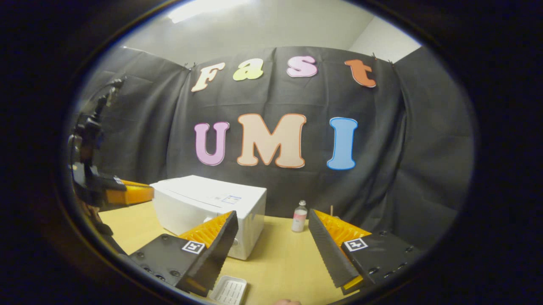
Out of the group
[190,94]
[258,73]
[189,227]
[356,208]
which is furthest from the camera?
[190,94]

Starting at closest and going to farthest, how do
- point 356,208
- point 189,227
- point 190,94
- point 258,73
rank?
point 189,227 → point 356,208 → point 258,73 → point 190,94

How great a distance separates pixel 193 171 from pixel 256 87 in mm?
762

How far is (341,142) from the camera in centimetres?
61.9

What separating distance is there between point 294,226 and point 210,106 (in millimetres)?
960

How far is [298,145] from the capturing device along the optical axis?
0.667 meters

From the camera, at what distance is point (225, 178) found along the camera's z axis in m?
0.768

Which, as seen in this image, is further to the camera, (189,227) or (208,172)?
(208,172)

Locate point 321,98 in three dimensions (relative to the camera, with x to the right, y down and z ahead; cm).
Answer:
(26.7, -35.2, 63.6)

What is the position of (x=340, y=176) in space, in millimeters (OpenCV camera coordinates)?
(346, 117, 624)

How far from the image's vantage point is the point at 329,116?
2.064ft

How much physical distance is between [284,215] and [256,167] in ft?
1.146

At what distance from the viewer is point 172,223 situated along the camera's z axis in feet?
1.174

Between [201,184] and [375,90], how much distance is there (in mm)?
1105

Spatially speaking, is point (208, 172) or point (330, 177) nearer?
point (330, 177)

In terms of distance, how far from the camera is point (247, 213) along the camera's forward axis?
0.324 metres

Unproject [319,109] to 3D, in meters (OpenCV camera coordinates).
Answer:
(0.248, -0.273, 0.641)

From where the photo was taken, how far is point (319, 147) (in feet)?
2.116

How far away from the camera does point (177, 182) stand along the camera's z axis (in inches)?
18.20

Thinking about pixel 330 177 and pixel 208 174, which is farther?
pixel 208 174

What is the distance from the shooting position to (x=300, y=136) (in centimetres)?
66.5

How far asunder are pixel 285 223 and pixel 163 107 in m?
1.338

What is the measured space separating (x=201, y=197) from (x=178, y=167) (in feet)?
2.328
